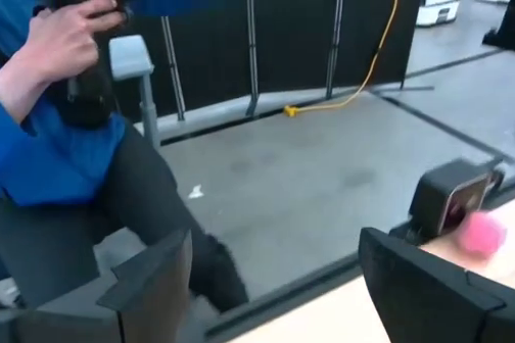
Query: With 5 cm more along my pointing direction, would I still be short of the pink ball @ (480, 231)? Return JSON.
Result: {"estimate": true}
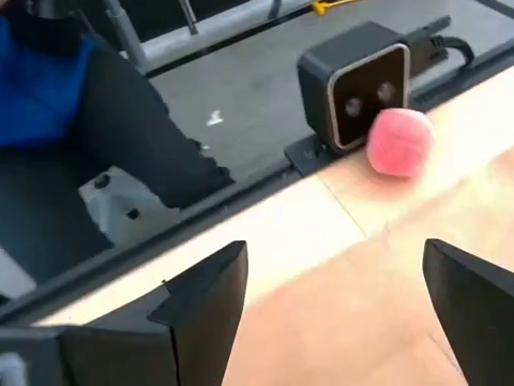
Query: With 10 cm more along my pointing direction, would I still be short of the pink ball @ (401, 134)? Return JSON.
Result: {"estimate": false}
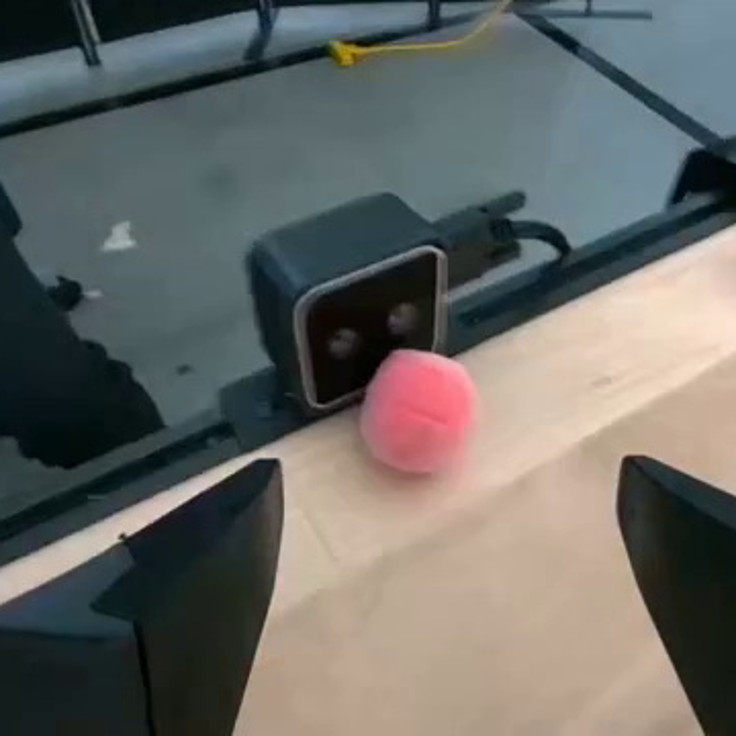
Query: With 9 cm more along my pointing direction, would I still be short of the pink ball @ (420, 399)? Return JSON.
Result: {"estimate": false}
